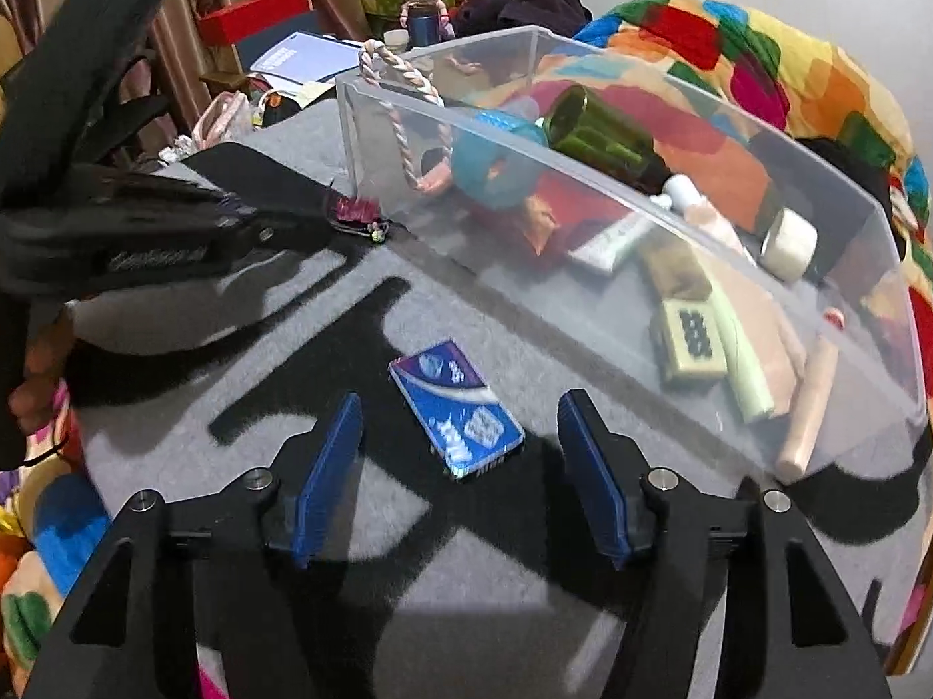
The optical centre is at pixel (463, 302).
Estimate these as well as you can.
Q: Provide the 3D position vector of the blue packet in the camera's frame, axes x right, y down, z forward, in mm.
A: (1, 39, 132)
Q: Can you work out the 3D position of the green cup relative to the camera? Please use x right, y down, z forward and give the numbers in mm.
A: (74, -83, 192)
